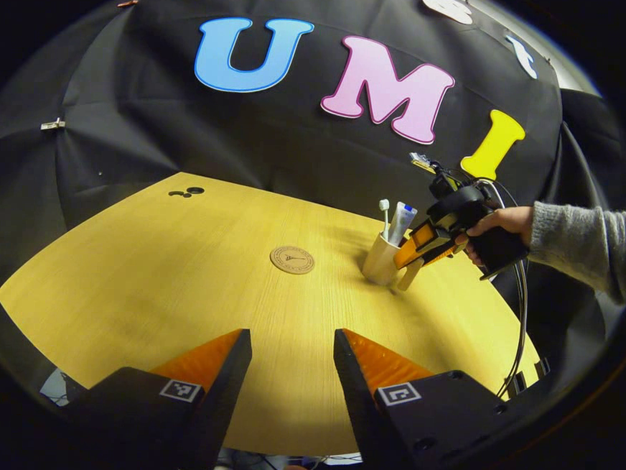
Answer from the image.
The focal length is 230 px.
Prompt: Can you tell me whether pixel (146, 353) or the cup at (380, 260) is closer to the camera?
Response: pixel (146, 353)

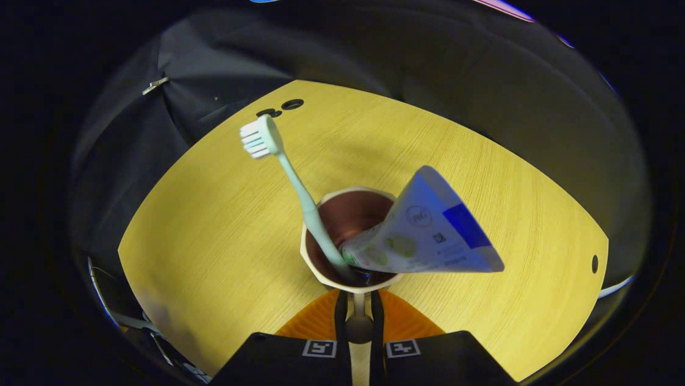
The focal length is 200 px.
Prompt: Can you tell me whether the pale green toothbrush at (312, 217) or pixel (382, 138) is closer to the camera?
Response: the pale green toothbrush at (312, 217)

